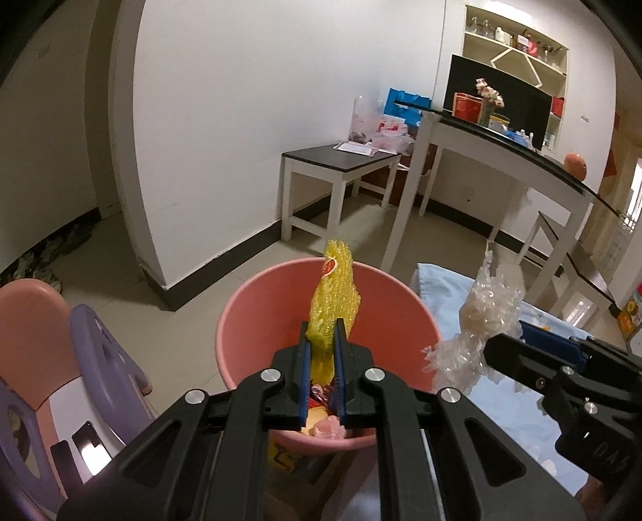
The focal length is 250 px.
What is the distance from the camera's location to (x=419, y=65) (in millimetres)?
1289

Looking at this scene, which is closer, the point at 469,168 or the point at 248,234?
the point at 248,234

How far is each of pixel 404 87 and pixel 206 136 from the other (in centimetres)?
158.0

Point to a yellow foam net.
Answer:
(335, 297)

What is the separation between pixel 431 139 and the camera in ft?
2.107

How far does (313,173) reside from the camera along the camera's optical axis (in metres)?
0.971

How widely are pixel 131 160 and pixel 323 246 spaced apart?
964mm

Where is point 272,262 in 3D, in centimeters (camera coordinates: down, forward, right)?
(-0.9, 110.5, -22.6)

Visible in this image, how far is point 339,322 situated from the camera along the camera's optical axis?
0.380 feet

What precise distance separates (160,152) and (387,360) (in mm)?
726

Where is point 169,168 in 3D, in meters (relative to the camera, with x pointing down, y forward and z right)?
(-0.278, 0.575, -0.444)

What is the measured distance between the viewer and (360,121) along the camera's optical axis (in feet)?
4.595

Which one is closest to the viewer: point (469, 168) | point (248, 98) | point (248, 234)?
point (248, 98)

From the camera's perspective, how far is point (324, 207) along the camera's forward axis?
1564 millimetres

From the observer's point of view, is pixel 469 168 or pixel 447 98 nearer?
pixel 447 98

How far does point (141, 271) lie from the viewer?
849 millimetres

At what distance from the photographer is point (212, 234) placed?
853mm

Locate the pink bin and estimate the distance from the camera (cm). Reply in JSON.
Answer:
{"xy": [249, 321], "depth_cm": 26.9}

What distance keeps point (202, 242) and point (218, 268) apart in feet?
0.500
